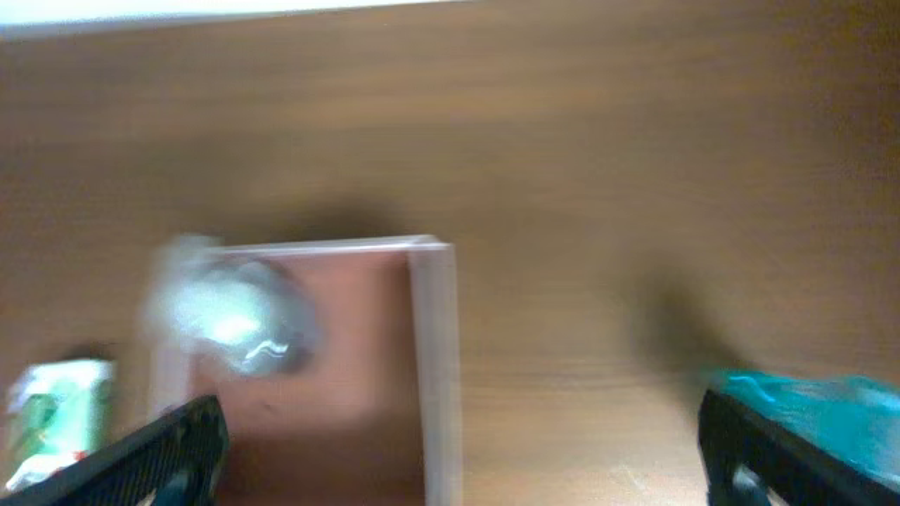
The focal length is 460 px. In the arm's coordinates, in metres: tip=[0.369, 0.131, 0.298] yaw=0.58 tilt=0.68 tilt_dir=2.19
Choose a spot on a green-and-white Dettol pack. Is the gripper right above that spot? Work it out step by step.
Green-and-white Dettol pack: at (61, 391)
Spot straight below the gripper: (460, 382)
Error right in the picture ≈ -0.335 m
Error up in the picture ≈ -0.010 m
Picture right, in the arm's axes = (cos(yaw), sin(yaw)) = (cos(0.58), sin(0.58)) = (0.836, 0.548)
Picture up, in the arm's axes = (-sin(yaw), cos(yaw)) = (-0.548, 0.836)
Move = error right × picture right + error up × picture up = -0.335 × (0.836, 0.548) + (-0.010) × (-0.548, 0.836) = (-0.275, -0.192) m
New position = tip + move = (0.369, 0.131) + (-0.275, -0.192) = (0.094, -0.061) m
Length of the move = √((-0.275)² + (-0.192)²) = 0.335 m
Lined up (within 0.02 m)? 0.335 ≥ 0.02, so no
